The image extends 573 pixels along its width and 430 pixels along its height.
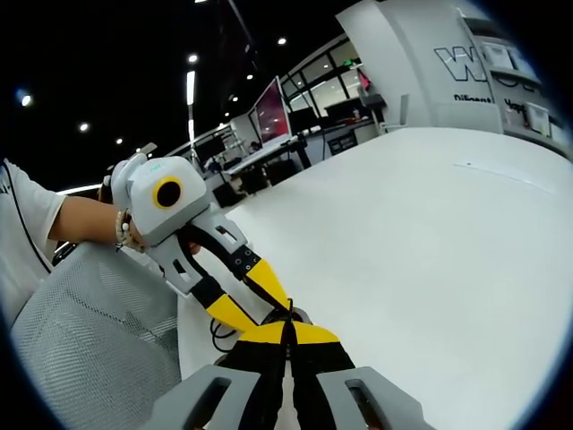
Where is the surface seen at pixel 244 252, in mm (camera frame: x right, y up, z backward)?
(-38, -22, -157)

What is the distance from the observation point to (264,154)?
562mm

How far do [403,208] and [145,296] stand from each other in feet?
1.313

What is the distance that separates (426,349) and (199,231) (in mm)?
213

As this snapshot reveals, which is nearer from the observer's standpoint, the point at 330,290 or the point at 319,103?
the point at 330,290

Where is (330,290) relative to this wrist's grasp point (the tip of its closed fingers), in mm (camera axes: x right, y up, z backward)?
(35, 0, -44)

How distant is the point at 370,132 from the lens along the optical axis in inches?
66.20

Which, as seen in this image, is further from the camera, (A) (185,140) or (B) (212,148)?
(A) (185,140)

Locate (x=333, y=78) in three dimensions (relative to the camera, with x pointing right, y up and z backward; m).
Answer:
(0.723, 2.411, -2.342)

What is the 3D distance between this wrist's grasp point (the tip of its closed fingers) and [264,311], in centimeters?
6.4

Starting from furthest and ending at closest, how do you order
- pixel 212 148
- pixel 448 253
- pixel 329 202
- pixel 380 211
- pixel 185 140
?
pixel 185 140
pixel 212 148
pixel 329 202
pixel 380 211
pixel 448 253

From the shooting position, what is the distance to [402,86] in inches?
46.37

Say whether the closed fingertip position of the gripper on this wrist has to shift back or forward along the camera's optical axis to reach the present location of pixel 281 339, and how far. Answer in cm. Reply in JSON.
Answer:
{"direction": "back", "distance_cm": 4.8}

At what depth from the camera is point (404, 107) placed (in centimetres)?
129.5

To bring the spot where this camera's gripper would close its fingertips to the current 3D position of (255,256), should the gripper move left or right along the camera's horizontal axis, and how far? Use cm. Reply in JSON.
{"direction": "left", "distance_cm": 3.2}

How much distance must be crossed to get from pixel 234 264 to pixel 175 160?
0.101m

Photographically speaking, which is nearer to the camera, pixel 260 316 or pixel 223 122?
pixel 260 316

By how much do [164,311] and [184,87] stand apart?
329.0 cm

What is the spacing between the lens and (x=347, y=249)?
0.208 metres

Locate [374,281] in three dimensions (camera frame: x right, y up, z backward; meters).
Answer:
(0.078, -0.051, -0.156)

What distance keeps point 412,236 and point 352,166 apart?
321mm

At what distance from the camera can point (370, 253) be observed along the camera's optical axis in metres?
0.187

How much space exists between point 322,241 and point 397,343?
0.158 metres

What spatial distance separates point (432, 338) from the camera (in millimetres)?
87

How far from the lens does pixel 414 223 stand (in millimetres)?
192

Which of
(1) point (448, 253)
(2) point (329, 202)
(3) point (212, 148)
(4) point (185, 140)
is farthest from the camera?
(4) point (185, 140)

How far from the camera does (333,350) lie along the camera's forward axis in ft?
0.223
